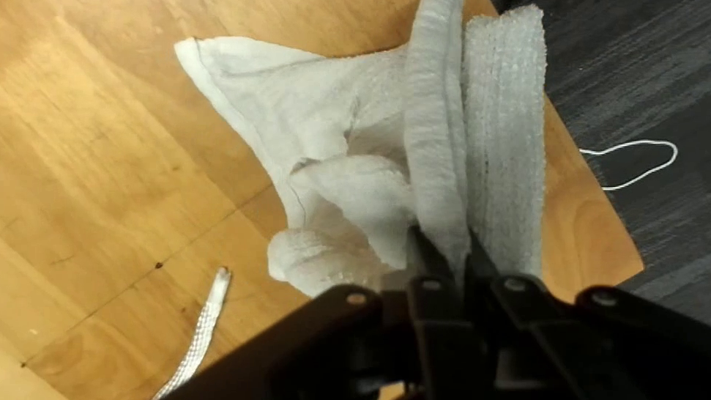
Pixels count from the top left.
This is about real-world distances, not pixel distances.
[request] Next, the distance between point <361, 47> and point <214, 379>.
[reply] roughly 0.283 m
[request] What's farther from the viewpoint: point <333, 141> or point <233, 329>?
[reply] point <233, 329>
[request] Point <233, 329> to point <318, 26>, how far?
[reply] roughly 0.242 m
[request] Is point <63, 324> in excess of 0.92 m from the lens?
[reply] no
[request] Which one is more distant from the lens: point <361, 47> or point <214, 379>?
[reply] point <361, 47>
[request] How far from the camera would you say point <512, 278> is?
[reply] roughly 0.130 m
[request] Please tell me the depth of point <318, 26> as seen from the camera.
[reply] roughly 0.337 m
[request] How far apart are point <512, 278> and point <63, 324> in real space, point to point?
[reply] roughly 0.400 m
